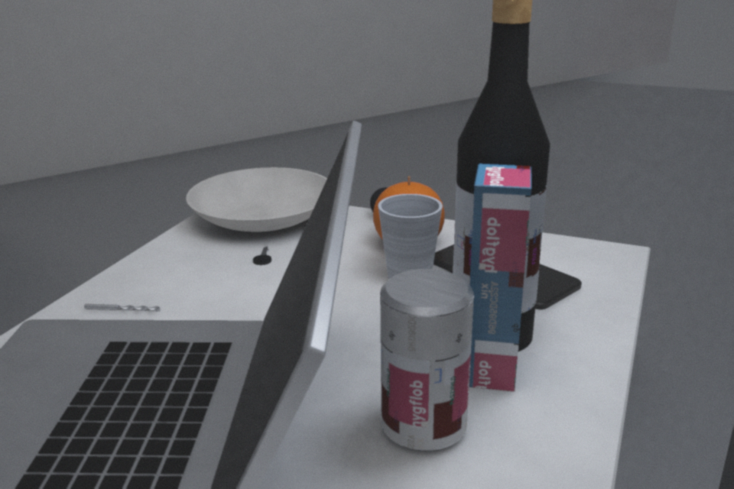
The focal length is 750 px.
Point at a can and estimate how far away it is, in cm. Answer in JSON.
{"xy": [425, 357], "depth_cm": 51.4}
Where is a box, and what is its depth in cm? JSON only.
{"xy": [498, 273], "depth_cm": 57.5}
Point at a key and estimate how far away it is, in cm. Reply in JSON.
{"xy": [262, 257], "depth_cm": 85.0}
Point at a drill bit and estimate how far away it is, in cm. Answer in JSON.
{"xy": [120, 307], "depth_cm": 74.9}
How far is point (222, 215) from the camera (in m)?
0.964
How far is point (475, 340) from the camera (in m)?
0.604
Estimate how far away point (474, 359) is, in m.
0.612
